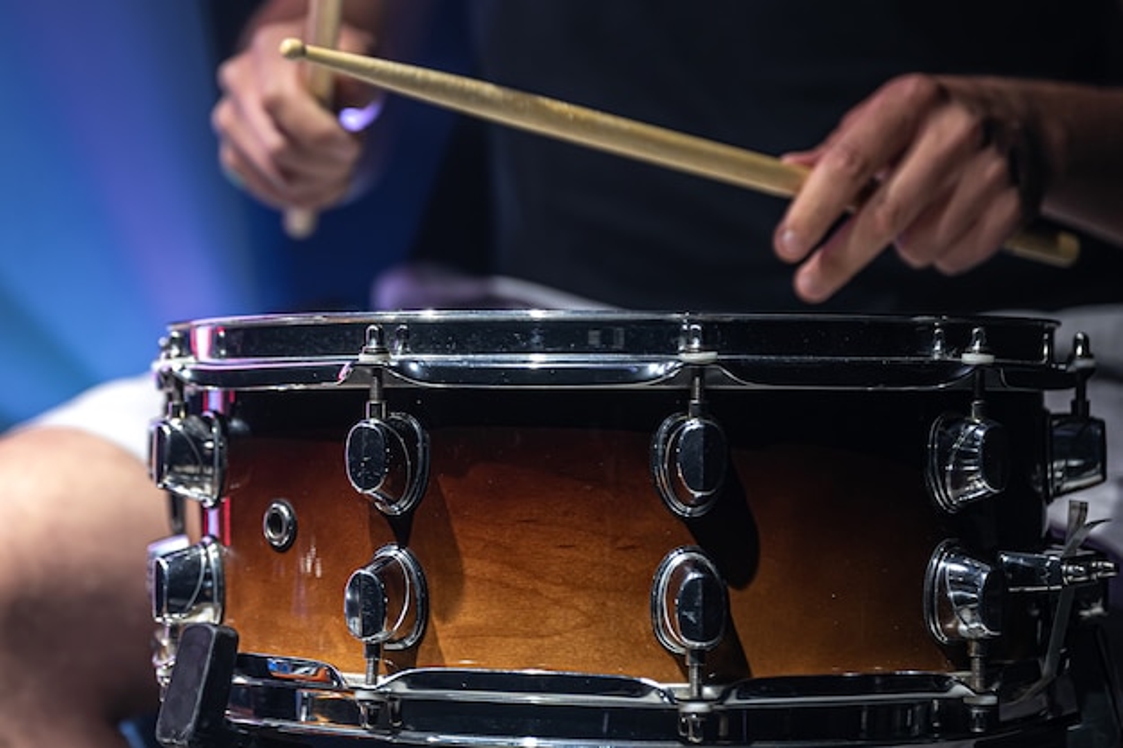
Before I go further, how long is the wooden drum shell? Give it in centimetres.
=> The longest side of the wooden drum shell is approximately 33.7 cm.
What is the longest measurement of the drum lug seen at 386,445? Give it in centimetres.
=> In the real world, the longest dimension of the drum lug seen at 386,445 is about 7.7 cm.
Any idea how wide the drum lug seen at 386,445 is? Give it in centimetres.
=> The drum lug seen at 386,445 is roughly 3.4 cm across.
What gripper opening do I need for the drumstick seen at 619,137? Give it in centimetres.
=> The physical width of the drumstick seen at 619,137 comes out to 1.6 cm.
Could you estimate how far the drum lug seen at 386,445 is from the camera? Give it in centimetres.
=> The drum lug seen at 386,445 is at a depth of 78.2 cm.
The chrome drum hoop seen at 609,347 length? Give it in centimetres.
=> A ruler laid along the chrome drum hoop seen at 609,347 would read about 36.0 cm.
